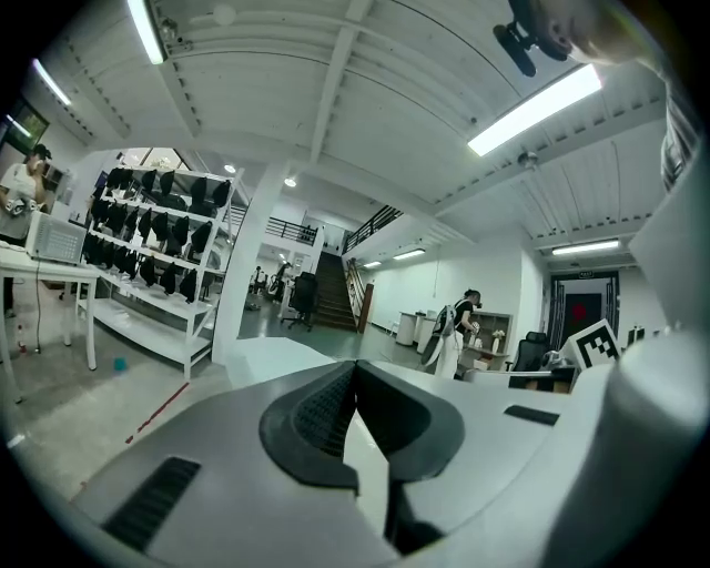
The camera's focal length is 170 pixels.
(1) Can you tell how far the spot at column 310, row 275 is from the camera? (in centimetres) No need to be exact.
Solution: 363 centimetres
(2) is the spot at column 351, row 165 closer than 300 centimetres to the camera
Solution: yes
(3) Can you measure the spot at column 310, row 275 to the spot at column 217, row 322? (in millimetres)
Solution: 2251 millimetres
